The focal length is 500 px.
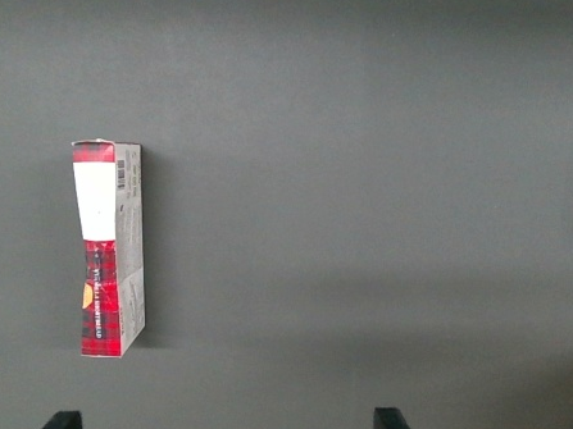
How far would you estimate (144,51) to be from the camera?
524 millimetres

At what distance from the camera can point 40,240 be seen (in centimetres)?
53.9

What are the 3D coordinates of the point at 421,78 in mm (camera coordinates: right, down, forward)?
(140, -141, 542)

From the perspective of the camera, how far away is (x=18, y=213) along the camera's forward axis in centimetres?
53.5

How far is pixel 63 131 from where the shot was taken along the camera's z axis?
52.7 cm

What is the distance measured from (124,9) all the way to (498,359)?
56.6 cm

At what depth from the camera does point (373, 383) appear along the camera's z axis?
581mm

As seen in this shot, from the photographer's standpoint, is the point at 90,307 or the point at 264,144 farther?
the point at 264,144

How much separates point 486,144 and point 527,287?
0.563ft

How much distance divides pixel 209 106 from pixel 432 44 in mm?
241

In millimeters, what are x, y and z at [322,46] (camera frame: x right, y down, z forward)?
(36, -173, 533)

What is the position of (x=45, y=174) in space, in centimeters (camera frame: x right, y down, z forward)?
(-26.2, -4.3, 53.1)

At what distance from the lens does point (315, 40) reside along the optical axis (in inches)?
20.93

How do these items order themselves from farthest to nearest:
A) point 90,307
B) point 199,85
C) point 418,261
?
point 418,261, point 199,85, point 90,307

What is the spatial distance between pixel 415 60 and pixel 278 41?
0.14 m

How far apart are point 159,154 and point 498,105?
14.36 inches

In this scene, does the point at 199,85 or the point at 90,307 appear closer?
the point at 90,307

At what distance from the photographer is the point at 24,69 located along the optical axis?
51.8cm

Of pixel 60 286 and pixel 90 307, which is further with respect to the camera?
pixel 60 286

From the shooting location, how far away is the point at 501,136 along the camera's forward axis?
554mm

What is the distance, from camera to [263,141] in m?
0.54

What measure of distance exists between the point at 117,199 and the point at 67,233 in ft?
0.43

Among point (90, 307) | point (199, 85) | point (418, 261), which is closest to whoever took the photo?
point (90, 307)
